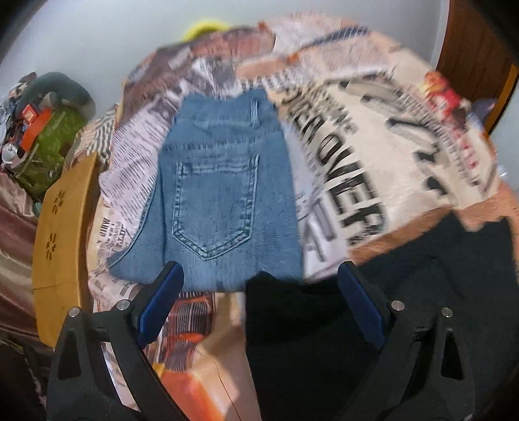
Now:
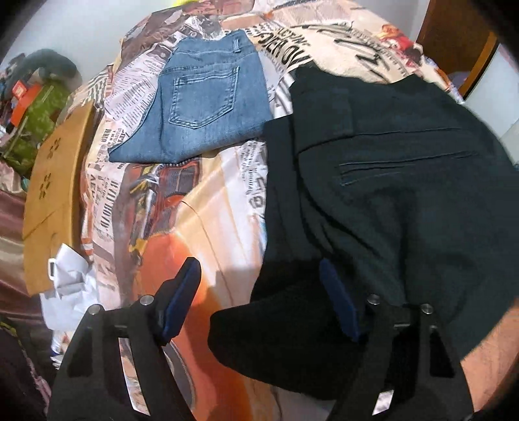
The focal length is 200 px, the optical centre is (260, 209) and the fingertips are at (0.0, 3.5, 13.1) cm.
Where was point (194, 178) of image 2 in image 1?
[207, 319]
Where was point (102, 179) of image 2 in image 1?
[106, 300]
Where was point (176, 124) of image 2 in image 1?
[181, 242]
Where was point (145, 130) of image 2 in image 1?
[145, 239]
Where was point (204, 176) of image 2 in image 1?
[219, 320]
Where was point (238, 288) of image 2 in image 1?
out of view
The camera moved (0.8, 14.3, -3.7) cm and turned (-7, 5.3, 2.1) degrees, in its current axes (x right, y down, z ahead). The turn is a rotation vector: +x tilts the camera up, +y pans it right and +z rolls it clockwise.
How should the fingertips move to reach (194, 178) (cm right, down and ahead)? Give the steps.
In image 1: (207, 319)
Lens distortion: too large to triangulate
Depth ≈ 24.4 cm
Right of the camera ≈ -8.5 cm
Down from the camera ≈ -3.9 cm
Offset = (right, down, depth) - fingertips = (-8.5, -3.9, 24.4) - (0.0, 3.5, 13.1) = (-8.5, -7.4, 11.3) cm
Is that point where the fingertips would close? no
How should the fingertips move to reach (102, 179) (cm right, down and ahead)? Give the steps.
In image 1: (106, 300)
Lens distortion: too large to triangulate
Depth ≈ 20.9 cm
Right of the camera ≈ -21.8 cm
Down from the camera ≈ -4.0 cm
Offset = (right, down, depth) - fingertips = (-21.8, -4.0, 20.9) - (0.0, 3.5, 13.1) = (-21.8, -7.5, 7.8) cm
Is that point where the fingertips would close? no
